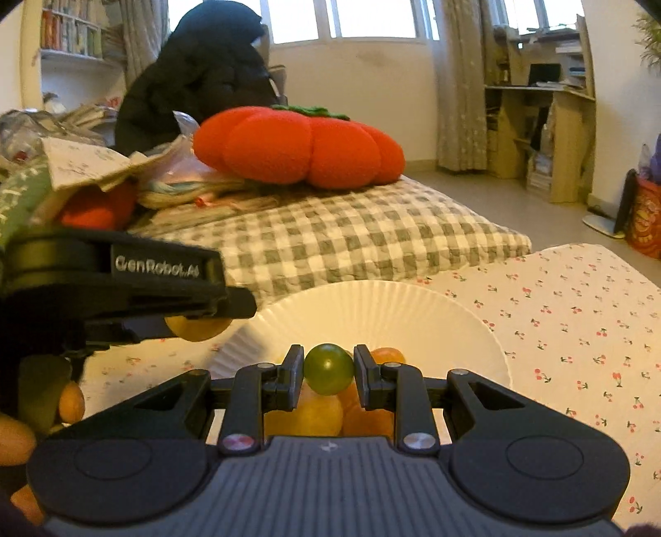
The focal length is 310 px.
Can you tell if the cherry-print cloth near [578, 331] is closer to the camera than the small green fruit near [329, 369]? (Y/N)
N
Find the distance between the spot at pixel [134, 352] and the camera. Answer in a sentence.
From the viewpoint of this photo, the spot at pixel [134, 352] is 29.4 centimeters away.
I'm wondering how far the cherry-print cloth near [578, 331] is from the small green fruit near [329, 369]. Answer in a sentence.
Measured point to point, the small green fruit near [329, 369] and the cherry-print cloth near [578, 331] are 28.6 centimeters apart.
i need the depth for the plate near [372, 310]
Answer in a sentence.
The estimated depth of the plate near [372, 310] from the camera is 27.1 centimeters.
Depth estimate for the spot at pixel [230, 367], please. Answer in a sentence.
In camera coordinates, the spot at pixel [230, 367] has a depth of 22.1 centimeters.
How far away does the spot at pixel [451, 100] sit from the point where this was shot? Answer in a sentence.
The distance from the camera to the spot at pixel [451, 100] is 180.8 centimeters.
